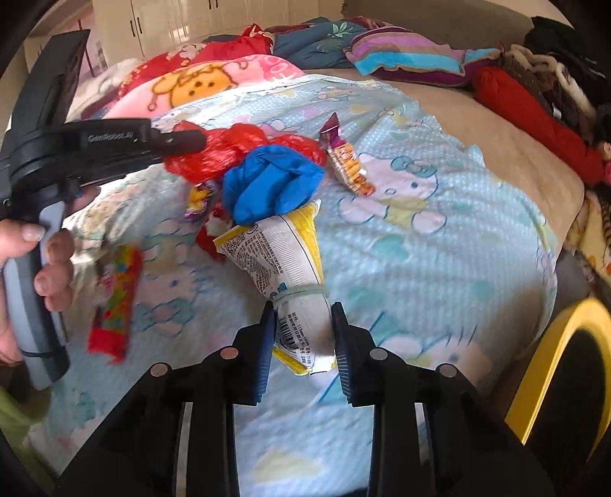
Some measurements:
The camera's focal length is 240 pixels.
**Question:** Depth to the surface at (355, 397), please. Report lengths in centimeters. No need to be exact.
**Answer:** 6 cm.

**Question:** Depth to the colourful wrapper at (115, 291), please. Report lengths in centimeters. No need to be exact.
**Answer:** 13 cm.

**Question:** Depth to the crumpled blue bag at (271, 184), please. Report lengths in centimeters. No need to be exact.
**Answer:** 14 cm.

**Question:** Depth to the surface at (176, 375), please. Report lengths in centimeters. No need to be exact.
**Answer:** 6 cm.

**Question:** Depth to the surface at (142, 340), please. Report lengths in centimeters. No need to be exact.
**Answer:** 13 cm.

